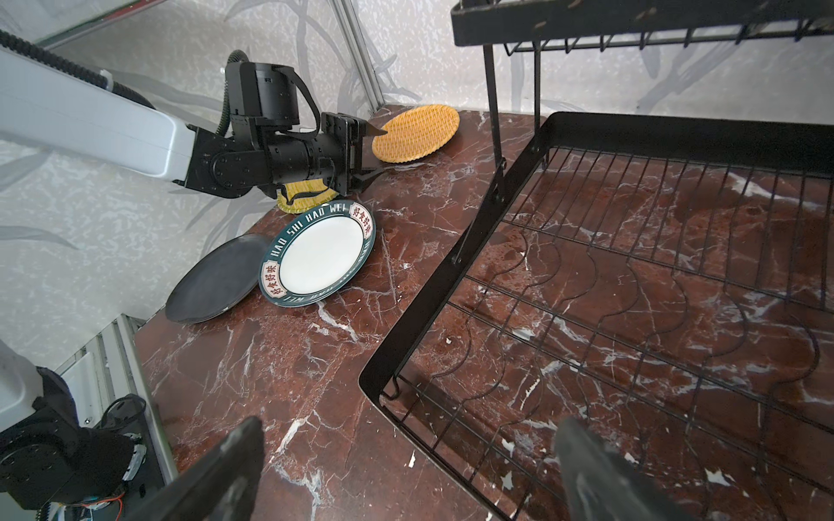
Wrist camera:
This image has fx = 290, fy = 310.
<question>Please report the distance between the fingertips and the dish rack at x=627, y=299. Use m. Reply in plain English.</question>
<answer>0.299 m, roughly.</answer>
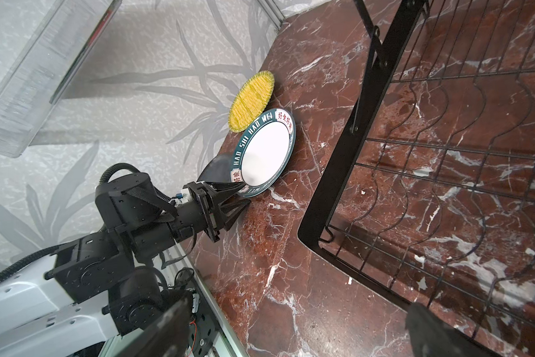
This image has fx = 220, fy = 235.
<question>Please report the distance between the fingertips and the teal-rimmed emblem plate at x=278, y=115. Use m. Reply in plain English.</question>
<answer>0.447 m, roughly.</answer>
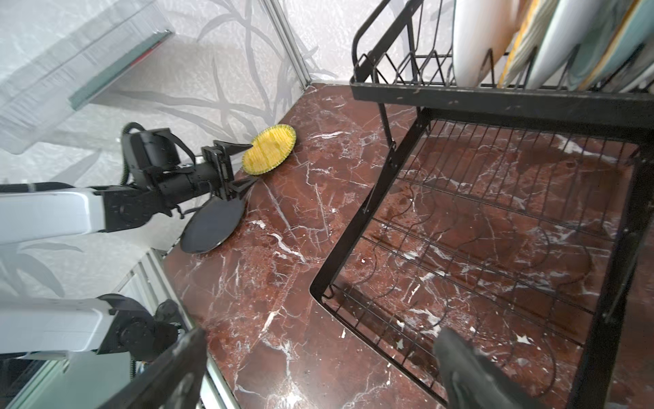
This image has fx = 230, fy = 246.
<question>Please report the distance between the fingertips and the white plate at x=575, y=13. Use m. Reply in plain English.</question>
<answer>0.200 m, roughly.</answer>
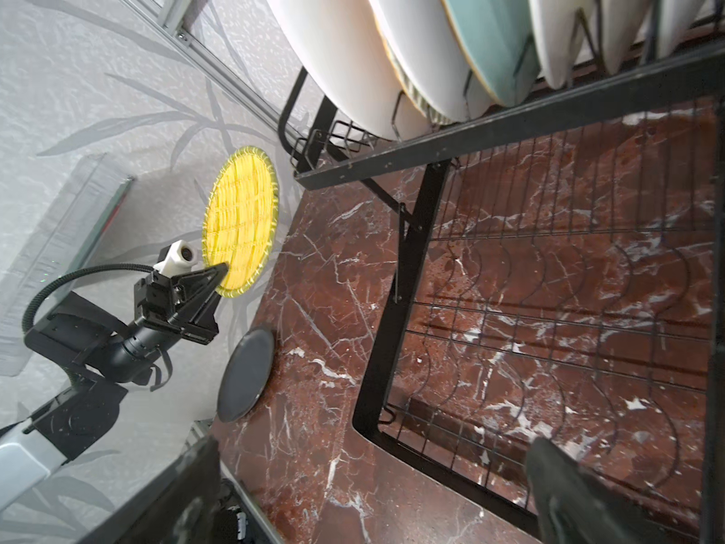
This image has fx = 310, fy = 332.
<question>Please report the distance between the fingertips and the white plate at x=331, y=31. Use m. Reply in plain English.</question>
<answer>0.177 m, roughly.</answer>
